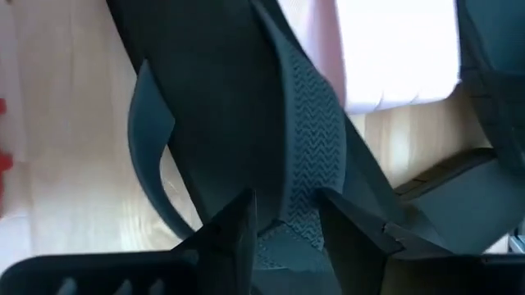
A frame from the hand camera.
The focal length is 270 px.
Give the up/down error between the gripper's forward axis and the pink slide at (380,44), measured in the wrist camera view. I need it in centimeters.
Shift 6.1 cm up to line up.
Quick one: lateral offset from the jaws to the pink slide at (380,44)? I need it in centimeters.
Around 6.0 cm right.
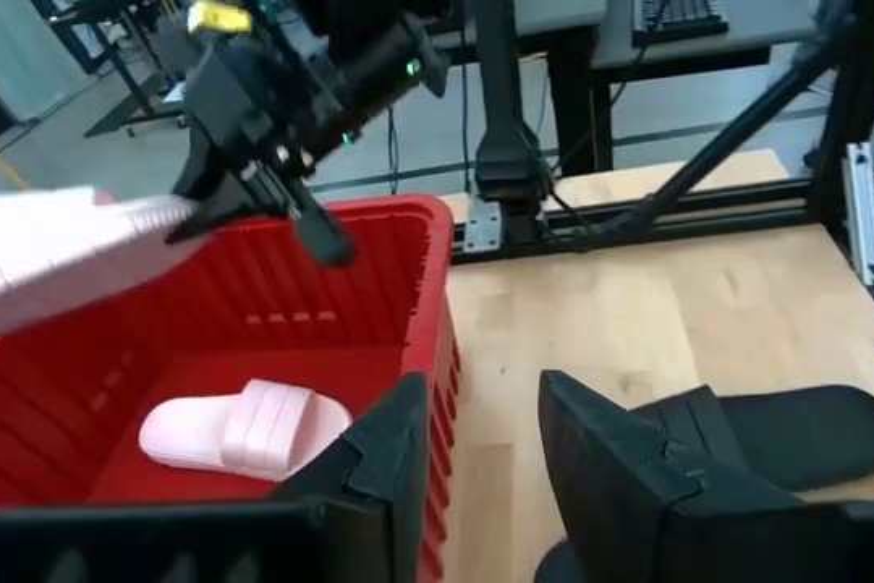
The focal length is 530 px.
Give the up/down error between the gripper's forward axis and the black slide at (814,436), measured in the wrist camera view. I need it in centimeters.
Shift 19.8 cm down to line up.
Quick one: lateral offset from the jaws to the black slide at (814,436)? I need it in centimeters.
Around 30.0 cm right.
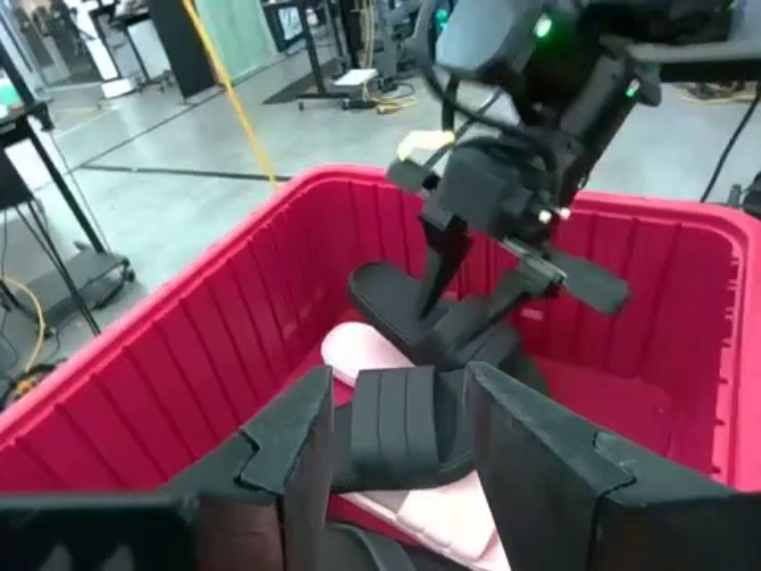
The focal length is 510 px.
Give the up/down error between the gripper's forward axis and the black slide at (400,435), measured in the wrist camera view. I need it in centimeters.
Shift 19.2 cm down to line up.
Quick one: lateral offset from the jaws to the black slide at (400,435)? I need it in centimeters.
Around 2.9 cm right.
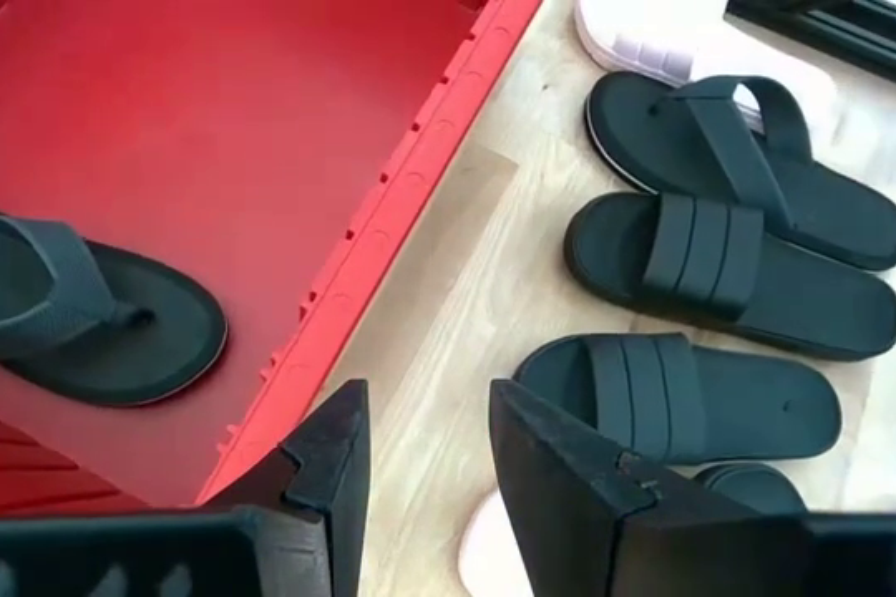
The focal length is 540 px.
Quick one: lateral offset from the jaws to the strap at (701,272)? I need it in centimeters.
Around 21.9 cm right.
